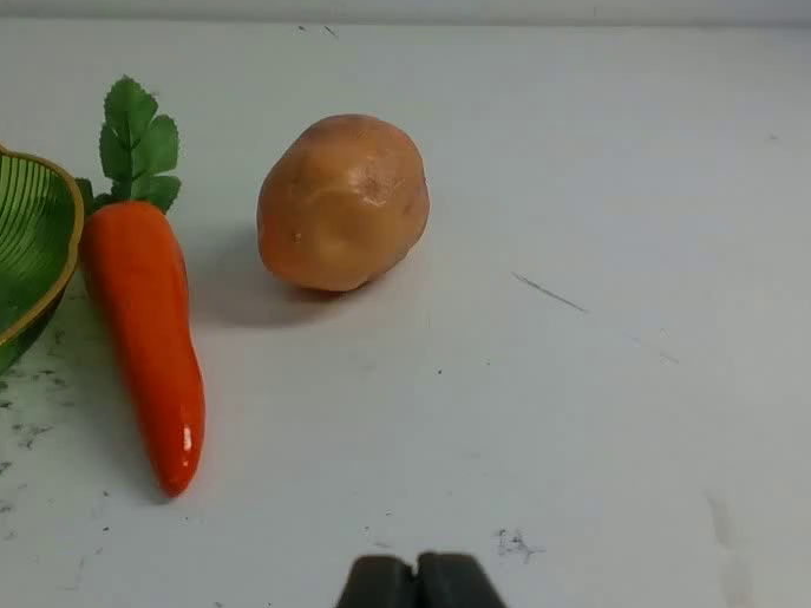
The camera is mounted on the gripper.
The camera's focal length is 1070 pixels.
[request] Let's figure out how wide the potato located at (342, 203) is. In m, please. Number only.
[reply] 0.082
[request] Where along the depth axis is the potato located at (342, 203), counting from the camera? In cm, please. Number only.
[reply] 41.0
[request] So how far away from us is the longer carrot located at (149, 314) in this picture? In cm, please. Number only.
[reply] 38.2
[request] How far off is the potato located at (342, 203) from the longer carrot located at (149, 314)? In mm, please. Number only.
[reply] 86
